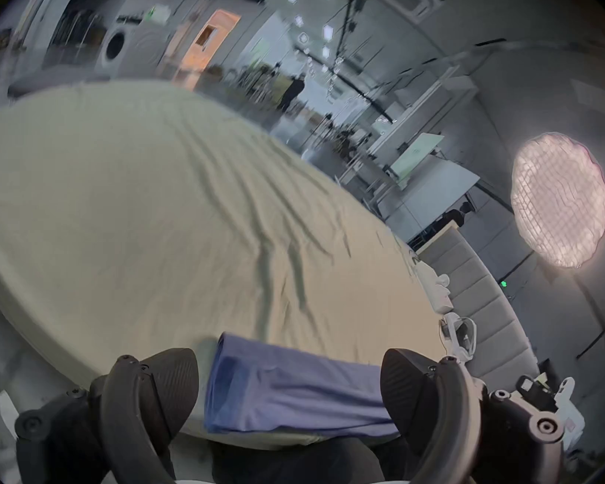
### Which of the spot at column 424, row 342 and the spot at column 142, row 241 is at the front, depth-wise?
The spot at column 142, row 241

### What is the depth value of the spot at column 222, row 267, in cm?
Approximately 27.2 centimeters

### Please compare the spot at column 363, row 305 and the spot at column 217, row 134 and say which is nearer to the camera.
The spot at column 363, row 305

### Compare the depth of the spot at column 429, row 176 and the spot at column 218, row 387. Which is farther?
The spot at column 429, row 176

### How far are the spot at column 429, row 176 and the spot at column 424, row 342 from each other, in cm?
Approximately 382.8 centimeters

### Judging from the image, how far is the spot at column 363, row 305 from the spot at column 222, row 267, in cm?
Approximately 31.6 centimeters

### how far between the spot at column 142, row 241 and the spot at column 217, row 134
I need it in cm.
Approximately 51.3 centimeters

